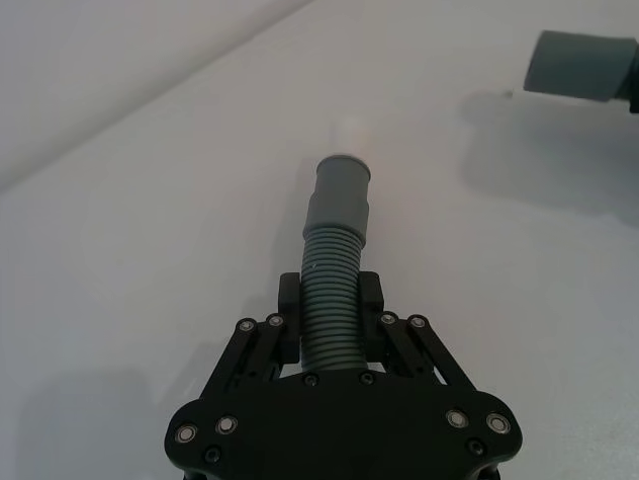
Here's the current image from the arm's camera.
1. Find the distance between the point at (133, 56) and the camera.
That's 27.8 centimeters.
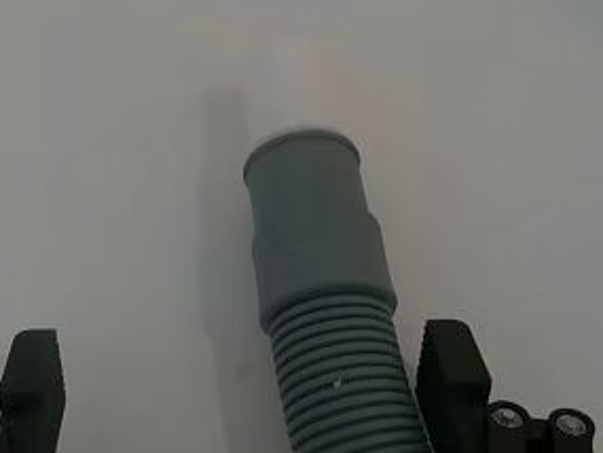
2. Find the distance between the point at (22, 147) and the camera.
That's 21.8 centimeters.
